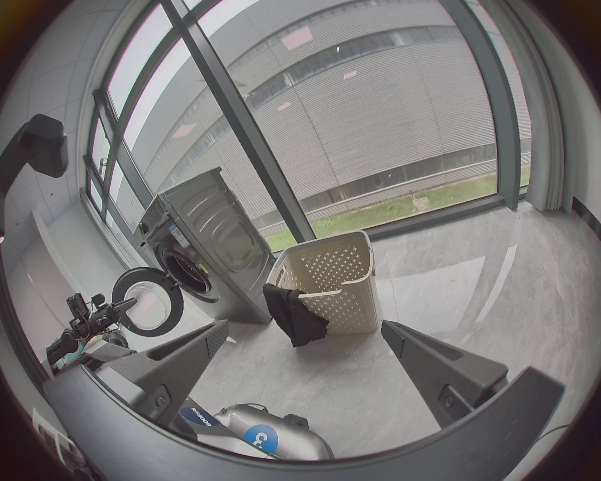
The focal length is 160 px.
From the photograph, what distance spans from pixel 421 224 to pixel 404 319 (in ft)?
2.115

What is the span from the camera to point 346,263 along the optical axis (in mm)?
693

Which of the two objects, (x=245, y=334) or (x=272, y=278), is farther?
(x=245, y=334)

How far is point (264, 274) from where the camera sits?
0.922m

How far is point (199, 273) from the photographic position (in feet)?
2.332

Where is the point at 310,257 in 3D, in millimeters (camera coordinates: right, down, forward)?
(43, 79, 733)

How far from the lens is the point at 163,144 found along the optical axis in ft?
3.317

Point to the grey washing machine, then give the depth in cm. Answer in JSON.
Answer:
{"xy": [213, 232], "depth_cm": 67.9}

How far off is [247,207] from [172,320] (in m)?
0.943

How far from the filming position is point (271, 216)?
1.185 meters

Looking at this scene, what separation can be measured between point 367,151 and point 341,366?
1.041 meters

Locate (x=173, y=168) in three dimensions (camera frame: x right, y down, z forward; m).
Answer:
(-1.108, -0.626, 1.130)

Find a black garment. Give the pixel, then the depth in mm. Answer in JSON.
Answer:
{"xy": [294, 316], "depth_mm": 511}

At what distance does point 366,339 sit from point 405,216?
806 mm

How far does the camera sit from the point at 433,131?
0.626 meters

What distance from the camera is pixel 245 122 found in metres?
0.756

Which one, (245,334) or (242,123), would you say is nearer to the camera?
(242,123)

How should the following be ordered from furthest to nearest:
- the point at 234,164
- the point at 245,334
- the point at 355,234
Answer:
the point at 234,164, the point at 245,334, the point at 355,234

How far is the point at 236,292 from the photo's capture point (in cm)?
71.6
